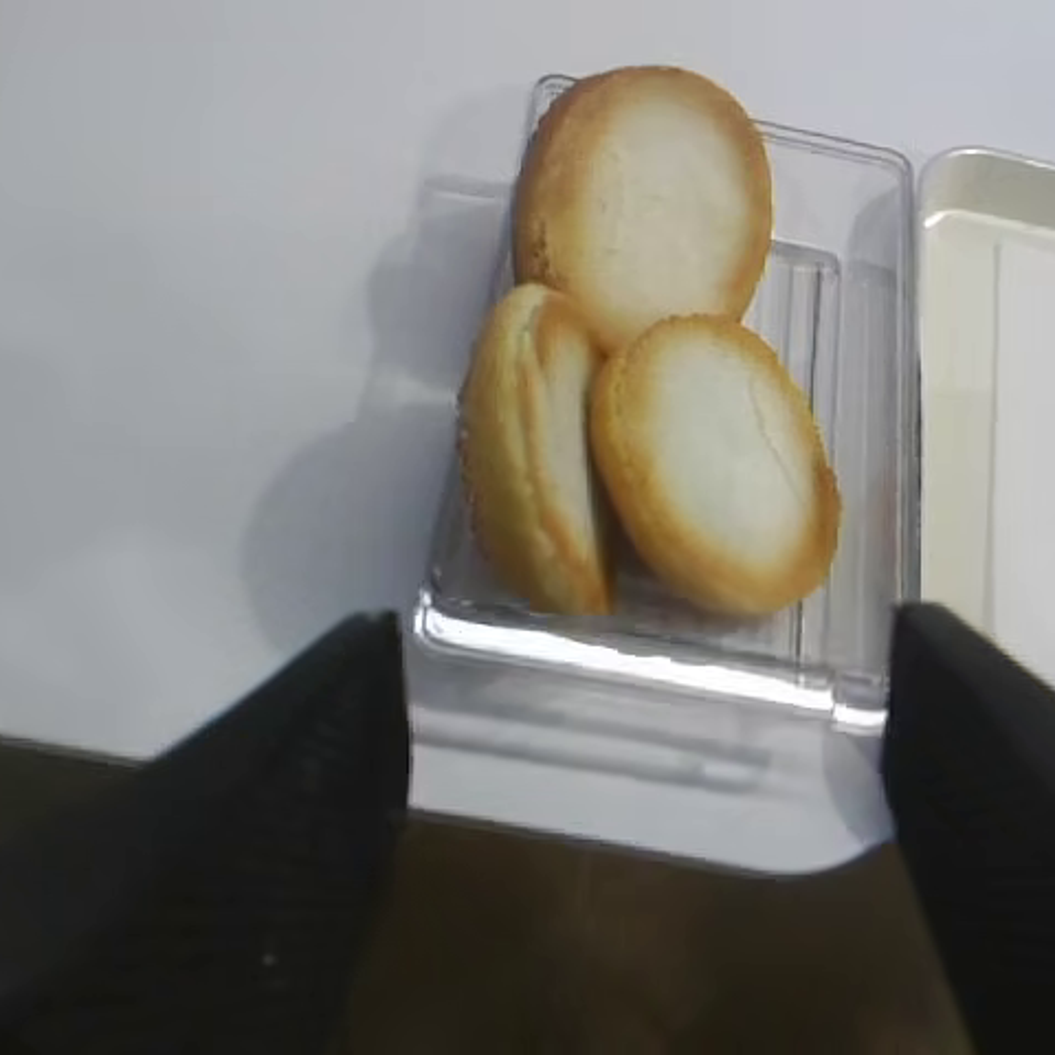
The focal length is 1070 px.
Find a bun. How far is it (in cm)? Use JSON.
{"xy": [706, 440], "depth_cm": 31.7}
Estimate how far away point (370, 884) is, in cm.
10.6
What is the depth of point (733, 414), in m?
0.328
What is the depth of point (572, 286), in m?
0.329
